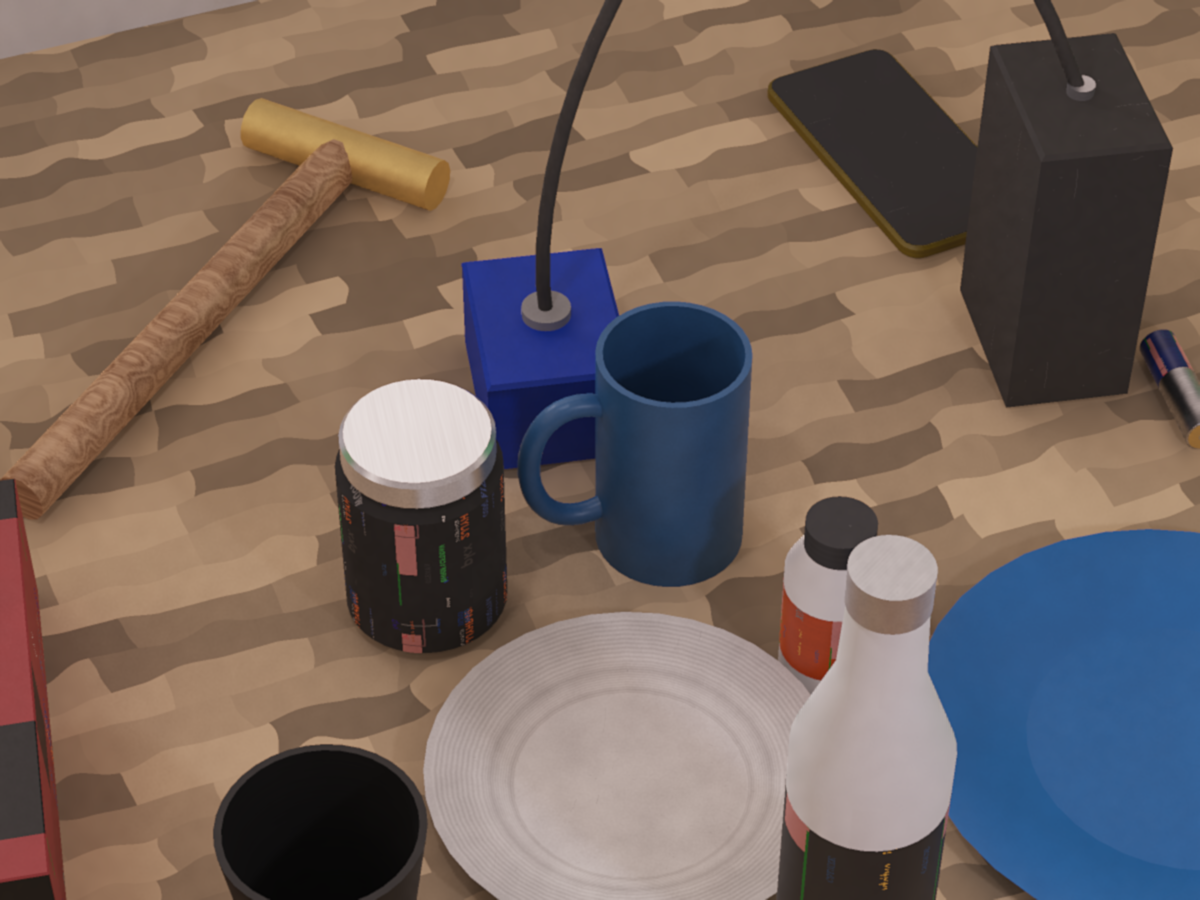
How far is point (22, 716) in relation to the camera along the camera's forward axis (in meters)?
1.09

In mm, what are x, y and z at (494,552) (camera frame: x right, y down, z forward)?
(-45, 44, 1188)

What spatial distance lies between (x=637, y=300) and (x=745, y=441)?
0.19 metres

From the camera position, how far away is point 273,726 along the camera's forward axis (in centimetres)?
118.4

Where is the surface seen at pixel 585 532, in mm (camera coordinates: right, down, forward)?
(-7, 37, 1265)

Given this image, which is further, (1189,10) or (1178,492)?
(1189,10)

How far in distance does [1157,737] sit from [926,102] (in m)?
0.43

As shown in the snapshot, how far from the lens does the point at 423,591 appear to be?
117.8 centimetres

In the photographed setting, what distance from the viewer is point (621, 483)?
3.960 ft

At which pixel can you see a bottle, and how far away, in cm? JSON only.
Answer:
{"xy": [872, 745], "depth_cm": 96.7}

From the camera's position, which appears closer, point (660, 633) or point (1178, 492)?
point (660, 633)

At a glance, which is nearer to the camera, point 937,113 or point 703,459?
point 703,459

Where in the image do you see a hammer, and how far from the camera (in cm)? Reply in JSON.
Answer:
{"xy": [226, 280], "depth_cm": 135.3}

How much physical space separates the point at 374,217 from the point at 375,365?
11.1cm

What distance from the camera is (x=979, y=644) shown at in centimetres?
120.1

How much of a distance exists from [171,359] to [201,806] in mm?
256

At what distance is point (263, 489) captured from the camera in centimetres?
128.4

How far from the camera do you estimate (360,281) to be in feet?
4.55

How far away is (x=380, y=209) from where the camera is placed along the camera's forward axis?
142.7cm
